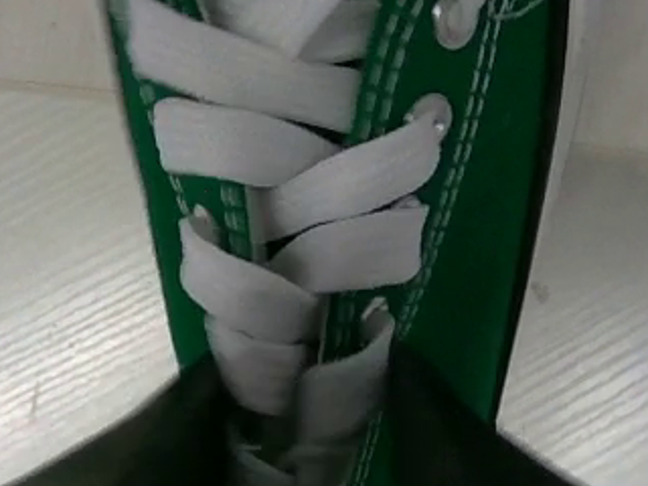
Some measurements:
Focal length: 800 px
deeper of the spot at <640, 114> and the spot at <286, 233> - The spot at <640, 114>.
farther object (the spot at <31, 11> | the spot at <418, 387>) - The spot at <31, 11>.
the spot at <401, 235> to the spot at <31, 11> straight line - 11.6 centimeters.
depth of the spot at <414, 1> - 11.3 centimeters.
